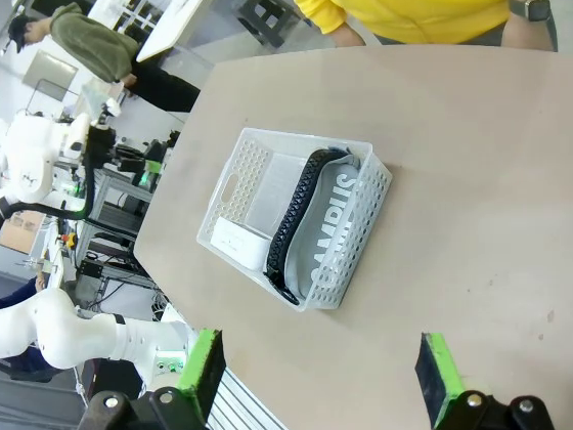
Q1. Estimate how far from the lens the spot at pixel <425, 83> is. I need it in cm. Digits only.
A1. 48.1

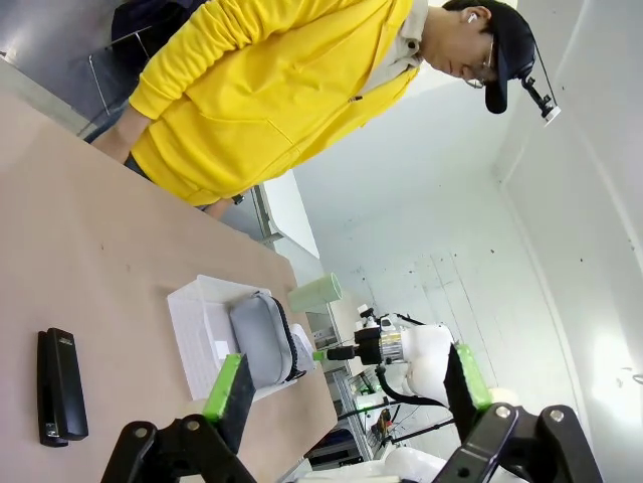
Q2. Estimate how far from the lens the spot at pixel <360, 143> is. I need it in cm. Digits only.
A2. 251.6

